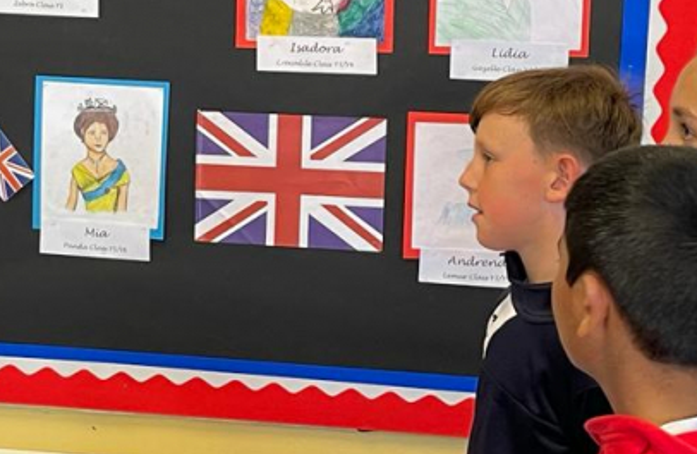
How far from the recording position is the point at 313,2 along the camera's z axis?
207 centimetres

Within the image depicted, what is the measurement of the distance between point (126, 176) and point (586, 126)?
82 centimetres

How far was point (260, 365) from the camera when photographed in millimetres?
2165

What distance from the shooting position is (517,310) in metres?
1.56

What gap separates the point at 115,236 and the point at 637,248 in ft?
3.94

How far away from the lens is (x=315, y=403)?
7.11ft

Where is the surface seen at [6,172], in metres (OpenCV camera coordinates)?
(-0.55, -0.09, 2.16)

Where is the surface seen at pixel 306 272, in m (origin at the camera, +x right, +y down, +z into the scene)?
(-0.07, 0.07, 2.15)

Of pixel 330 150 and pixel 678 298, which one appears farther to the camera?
pixel 330 150

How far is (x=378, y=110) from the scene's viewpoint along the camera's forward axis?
2.10 metres

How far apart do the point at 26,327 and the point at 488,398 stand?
0.95 metres

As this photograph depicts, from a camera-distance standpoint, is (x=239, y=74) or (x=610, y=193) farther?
(x=239, y=74)

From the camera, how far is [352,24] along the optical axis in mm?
2077

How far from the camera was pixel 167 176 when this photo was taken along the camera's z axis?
2.14 m

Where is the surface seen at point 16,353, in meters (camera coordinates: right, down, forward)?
(-0.54, 0.21, 2.20)

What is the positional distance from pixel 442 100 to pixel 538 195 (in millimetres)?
510

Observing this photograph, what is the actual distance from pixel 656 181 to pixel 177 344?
1191 mm

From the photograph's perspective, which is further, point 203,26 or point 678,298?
point 203,26

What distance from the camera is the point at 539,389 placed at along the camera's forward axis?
4.90ft

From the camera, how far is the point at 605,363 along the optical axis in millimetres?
1159

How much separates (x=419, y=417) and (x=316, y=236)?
32cm
